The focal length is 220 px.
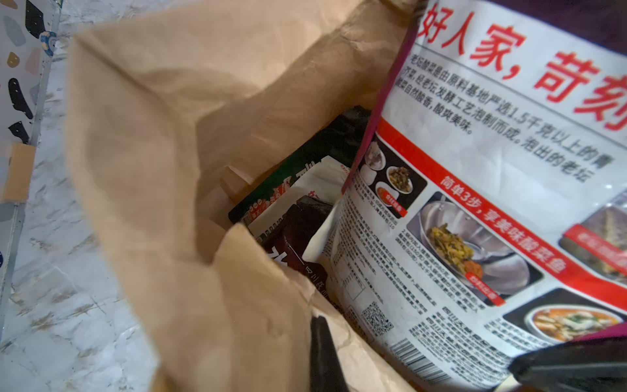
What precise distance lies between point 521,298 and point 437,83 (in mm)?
91

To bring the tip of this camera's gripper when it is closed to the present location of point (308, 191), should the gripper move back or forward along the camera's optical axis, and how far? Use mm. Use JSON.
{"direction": "forward", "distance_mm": 112}

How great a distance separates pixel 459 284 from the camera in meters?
0.106

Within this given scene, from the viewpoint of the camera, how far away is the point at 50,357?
263 millimetres

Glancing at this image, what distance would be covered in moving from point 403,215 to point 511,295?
0.053 m

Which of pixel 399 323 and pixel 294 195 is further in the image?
pixel 294 195

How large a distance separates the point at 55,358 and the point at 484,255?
17.59 inches

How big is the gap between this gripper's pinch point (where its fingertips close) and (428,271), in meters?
0.067

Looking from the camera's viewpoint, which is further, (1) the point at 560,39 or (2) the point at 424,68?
(2) the point at 424,68

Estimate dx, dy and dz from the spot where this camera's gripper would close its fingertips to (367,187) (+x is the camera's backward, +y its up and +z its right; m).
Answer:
(-0.038, 0.059, 0.035)

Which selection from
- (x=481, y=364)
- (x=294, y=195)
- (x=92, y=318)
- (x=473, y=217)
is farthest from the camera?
(x=92, y=318)

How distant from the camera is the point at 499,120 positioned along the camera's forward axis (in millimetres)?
79

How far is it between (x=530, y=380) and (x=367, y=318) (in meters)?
0.084

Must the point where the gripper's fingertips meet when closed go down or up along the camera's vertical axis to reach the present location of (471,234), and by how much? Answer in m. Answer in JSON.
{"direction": "up", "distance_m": 0.038}

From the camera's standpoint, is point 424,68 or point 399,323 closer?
point 424,68

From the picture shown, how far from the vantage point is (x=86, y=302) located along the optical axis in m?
0.281

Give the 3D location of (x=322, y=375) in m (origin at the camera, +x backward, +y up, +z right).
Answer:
(-0.067, -0.049, 0.004)

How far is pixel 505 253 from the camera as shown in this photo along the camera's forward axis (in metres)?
0.090

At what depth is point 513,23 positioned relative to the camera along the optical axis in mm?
72

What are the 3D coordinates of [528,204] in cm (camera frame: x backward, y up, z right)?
(-7.8, -0.1, 7.8)

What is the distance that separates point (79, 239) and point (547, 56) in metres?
0.457

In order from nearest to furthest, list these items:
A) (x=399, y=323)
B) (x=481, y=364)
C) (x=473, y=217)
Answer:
(x=473, y=217) → (x=481, y=364) → (x=399, y=323)

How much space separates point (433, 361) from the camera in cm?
13.0

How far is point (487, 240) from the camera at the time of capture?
0.303 ft

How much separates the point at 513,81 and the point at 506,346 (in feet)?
0.353

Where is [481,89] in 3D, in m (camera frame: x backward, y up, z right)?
(-0.080, 0.039, 0.063)

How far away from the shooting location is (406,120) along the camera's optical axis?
0.103 meters
